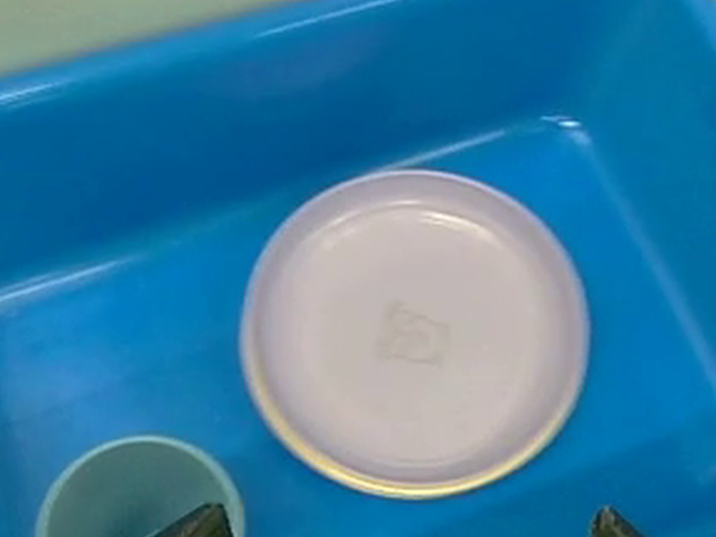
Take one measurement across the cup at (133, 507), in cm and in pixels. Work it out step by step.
True span ≈ 8.9 cm
Edges: (36, 523), (237, 491)
Apparent span = √((237 − 36)² + (523 − 491)²) = 204 px
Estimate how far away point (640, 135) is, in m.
0.635
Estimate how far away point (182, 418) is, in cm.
58.1
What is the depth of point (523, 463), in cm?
60.2
